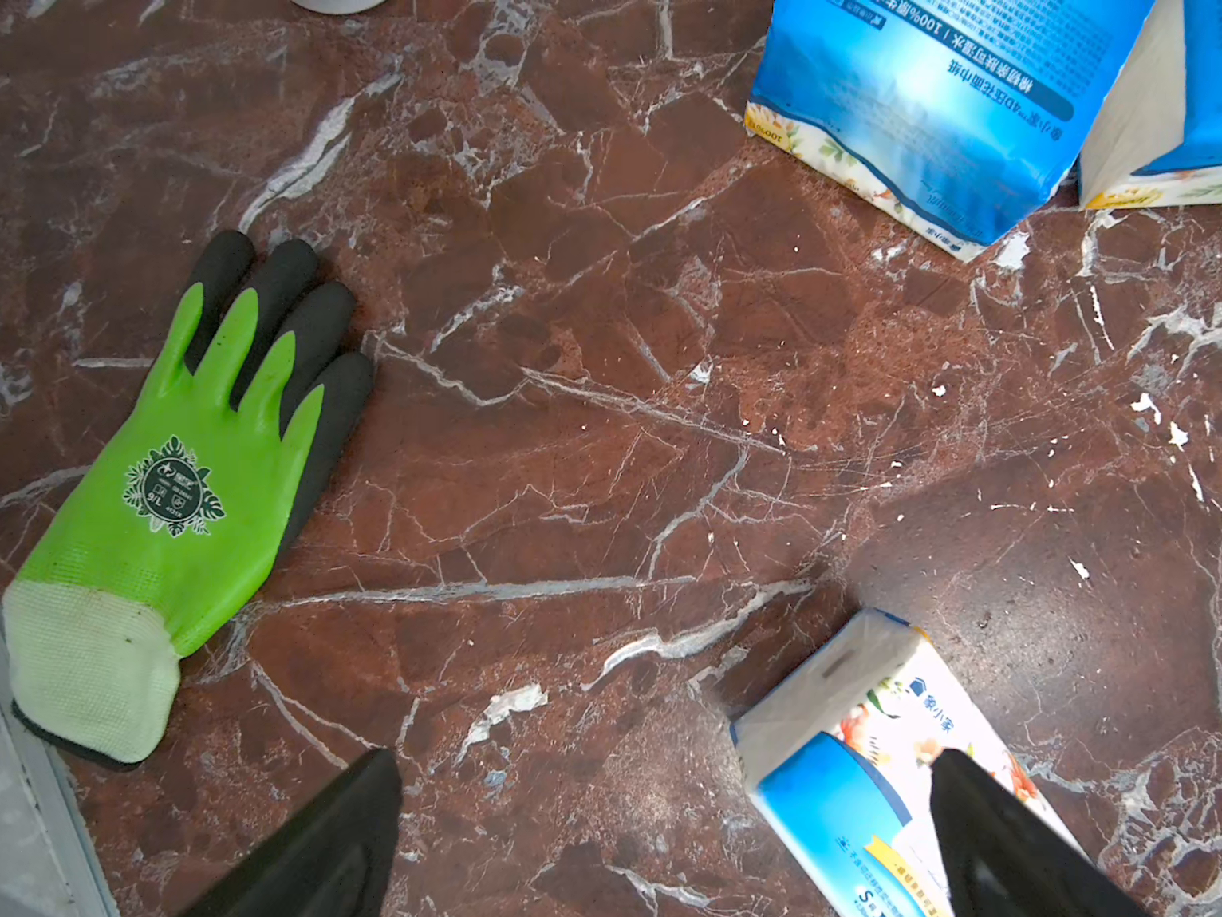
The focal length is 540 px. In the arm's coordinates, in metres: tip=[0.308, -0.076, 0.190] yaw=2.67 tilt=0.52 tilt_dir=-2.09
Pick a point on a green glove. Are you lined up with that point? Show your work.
Green glove: pixel (181, 489)
Going straight down, the gripper lands at: (662, 602)
Gap right in the image ≈ -0.227 m
Gap up in the image ≈ 0.055 m
Image right, in the arm's axes = (cos(yaw), sin(yaw)) = (cos(2.67), sin(2.67)) = (-0.891, 0.454)
Image up, in the arm's axes = (-sin(yaw), cos(yaw)) = (-0.454, -0.891)
Move = gap right × image right + gap up × image up = -0.227 × (-0.891, 0.454) + 0.055 × (-0.454, -0.891) = (0.177, -0.152) m
Goal = tip + move = (0.308, -0.076) + (0.177, -0.152) = (0.485, -0.228) m
Distance to move = √(0.177² + (-0.152)²) = 0.233 m
Lined up (within 0.02 m)? 0.233 ≥ 0.02, so no
